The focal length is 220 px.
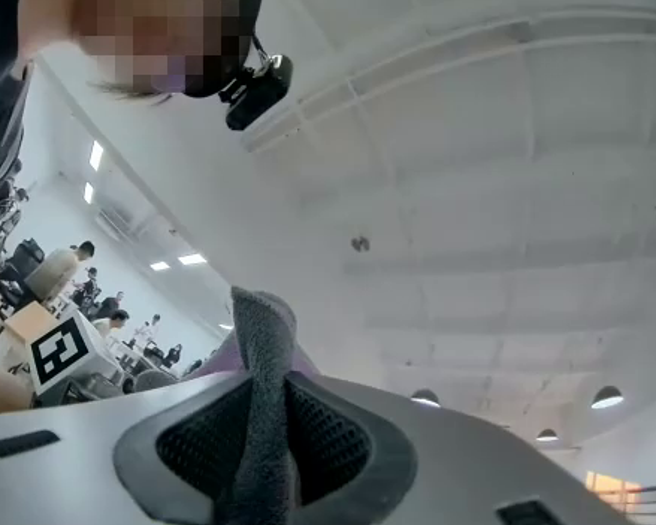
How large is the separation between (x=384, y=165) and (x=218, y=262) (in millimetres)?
2120

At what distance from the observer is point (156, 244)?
16.768ft

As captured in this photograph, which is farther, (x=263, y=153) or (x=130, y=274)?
(x=130, y=274)

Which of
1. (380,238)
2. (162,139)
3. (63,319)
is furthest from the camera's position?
(380,238)

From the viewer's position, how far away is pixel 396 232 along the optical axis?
3.163 metres

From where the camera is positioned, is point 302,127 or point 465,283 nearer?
point 302,127

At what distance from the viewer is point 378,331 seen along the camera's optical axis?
5092 millimetres

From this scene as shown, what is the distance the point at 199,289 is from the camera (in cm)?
584.8

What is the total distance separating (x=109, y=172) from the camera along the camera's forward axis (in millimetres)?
3525

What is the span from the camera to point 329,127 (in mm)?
2251

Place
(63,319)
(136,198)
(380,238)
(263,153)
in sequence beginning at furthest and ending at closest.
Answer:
(136,198), (380,238), (263,153), (63,319)

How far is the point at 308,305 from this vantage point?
11.623 ft

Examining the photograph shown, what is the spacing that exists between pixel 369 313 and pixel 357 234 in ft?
6.875

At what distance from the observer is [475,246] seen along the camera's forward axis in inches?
114.46

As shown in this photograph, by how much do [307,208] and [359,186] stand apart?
2.768 ft

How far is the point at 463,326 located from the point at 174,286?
7.589 metres

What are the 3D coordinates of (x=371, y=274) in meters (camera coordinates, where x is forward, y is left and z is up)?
(3.952, -0.744, -0.202)

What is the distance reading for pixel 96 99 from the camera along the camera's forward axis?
102.5 centimetres

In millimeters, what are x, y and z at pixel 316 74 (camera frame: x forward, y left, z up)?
(1658, 19, 1631)

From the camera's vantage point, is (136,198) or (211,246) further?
(136,198)

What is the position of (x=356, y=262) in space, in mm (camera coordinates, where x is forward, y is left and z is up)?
(3857, -476, 1)

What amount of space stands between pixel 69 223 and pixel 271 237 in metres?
6.092

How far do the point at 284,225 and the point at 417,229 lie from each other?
1.776 metres
